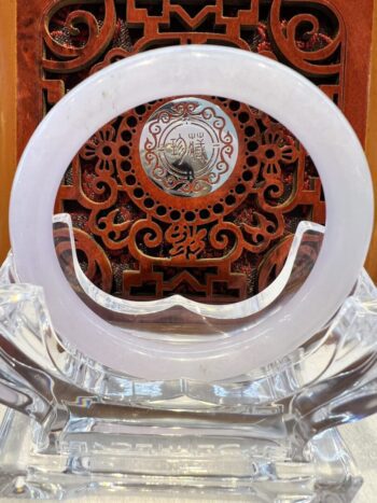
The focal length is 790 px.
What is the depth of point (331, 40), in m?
0.21
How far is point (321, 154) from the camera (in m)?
0.15
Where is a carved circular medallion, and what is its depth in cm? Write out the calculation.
Position in the image: (189, 147)
Edge pixels: (173, 194), (204, 99)
Apparent span = √((204 - 173)² + (194 - 99)²) = 100 px
Actual span ≈ 2.7 cm
Depth = focal length × actual span / apparent span = 790 × 2.7 / 100 = 21.3 cm
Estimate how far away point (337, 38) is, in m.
0.21
